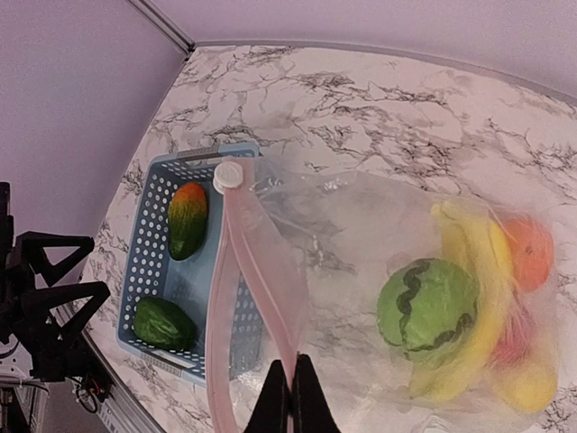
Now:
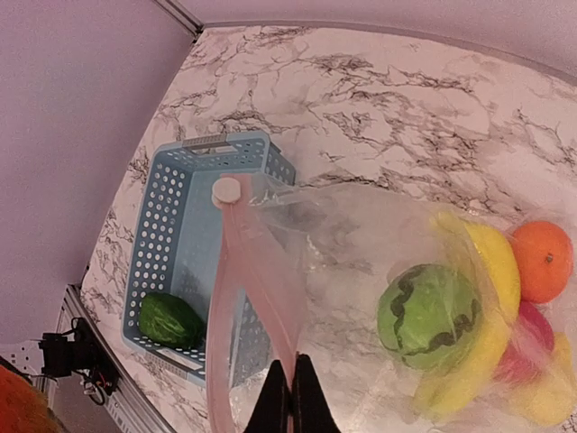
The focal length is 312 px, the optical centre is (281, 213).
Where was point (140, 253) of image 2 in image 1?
[135, 259]
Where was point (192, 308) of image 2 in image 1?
[185, 311]
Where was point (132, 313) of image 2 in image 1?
[126, 317]
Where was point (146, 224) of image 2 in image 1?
[141, 231]
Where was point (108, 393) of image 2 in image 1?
[101, 400]
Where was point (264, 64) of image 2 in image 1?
[253, 82]
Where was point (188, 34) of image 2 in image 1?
[181, 52]
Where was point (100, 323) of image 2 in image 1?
[93, 331]
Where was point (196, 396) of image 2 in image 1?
[189, 398]
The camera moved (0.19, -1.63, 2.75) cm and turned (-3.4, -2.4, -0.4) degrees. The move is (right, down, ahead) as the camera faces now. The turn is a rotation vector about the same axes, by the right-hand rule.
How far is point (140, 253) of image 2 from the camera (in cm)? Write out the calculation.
Same point in image 1: (135, 259)
Lens distortion: too large to triangulate
Depth: about 41.9 cm
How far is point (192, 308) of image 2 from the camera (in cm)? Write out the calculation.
Same point in image 1: (185, 311)
Lens distortion: too large to triangulate
Depth: about 43.5 cm
